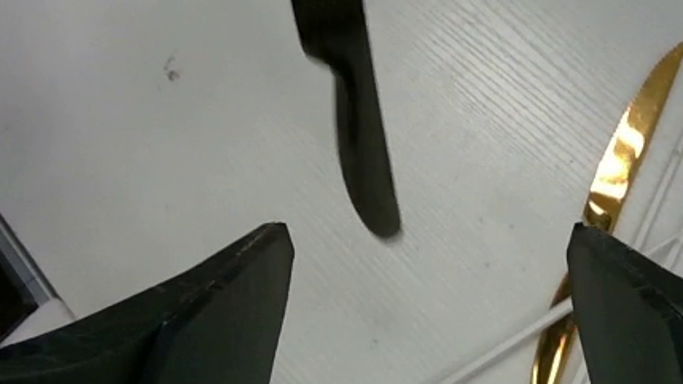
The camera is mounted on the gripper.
Q1. Compared with the right side of the image, does the left side show less or more of the gold knife located at (628, 145)?
A1. less

Q2. Which way, right or left, is the wrong direction to pan the camera to centre the gold knife located at (628, 145)?
A2. left

